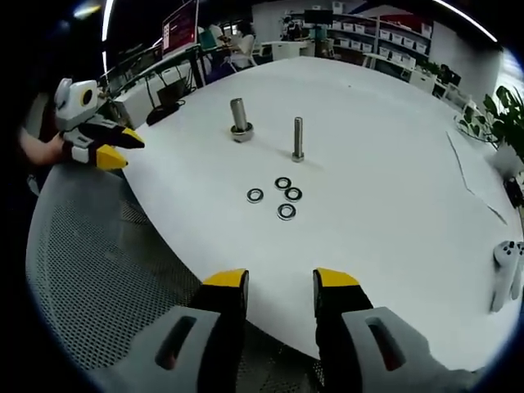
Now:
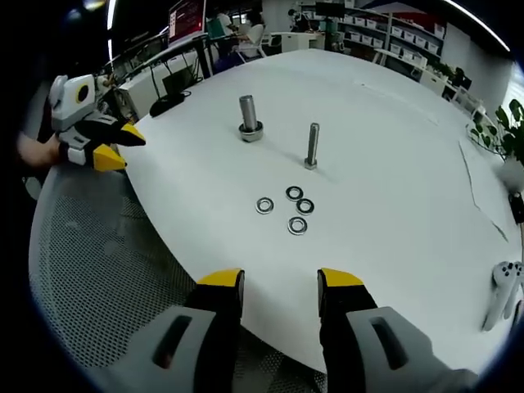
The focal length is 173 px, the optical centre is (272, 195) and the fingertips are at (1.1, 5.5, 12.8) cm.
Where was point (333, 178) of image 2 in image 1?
[321, 169]
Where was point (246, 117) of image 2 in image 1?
[236, 119]
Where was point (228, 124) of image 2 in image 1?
[221, 126]
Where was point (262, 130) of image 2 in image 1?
[252, 130]
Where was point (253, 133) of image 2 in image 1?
[243, 133]
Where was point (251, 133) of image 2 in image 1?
[242, 133]
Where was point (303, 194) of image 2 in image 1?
[291, 183]
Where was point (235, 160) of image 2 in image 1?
[227, 158]
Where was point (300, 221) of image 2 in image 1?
[289, 207]
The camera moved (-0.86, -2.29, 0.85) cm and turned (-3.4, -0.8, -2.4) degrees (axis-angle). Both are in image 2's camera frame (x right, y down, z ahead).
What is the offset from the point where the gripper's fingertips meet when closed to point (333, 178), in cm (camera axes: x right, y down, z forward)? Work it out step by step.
In image 1: (321, 169)
Lens distortion: small
Corrected for the turn = (321, 169) rotated by (3.4, 0.8, 2.4) degrees = (325, 160)
Disparity in y = 160 − 178 = -18 px
Pixels from centre = 160 − 195 = -35 px
Depth = (focal length × move down − pixels from centre × move ahead) ÷ disparity = (173 × (-2.29) − (-35) × 0.85) ÷ (-18) = (-396.17 − (-29.75)) ÷ (-18) = -366.42 ÷ (-18) = 20.4 cm
Right of the camera ≈ 7.5 cm
Down from the camera ≈ -2.0 cm
From the fingertips = (right, down, depth) − fingertips = (7.5, -2.0, 20.4) − (1.1, 5.5, 12.8) = (6.4, -7.5, 7.6) cm
Is that point where the fingertips would close? no
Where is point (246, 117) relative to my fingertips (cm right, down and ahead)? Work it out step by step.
In image 1: (236, 119)
Lens distortion: too large to triangulate
Depth by eye ≈ 22.1 cm
Right of the camera ≈ -3.7 cm
Down from the camera ≈ -10.8 cm
From the fingertips = (right, down, depth) − fingertips = (-3.7, -10.8, 22.1) − (1.1, 5.5, 12.8) = (-4.8, -16.3, 9.3) cm
Is that point where the fingertips would close? no
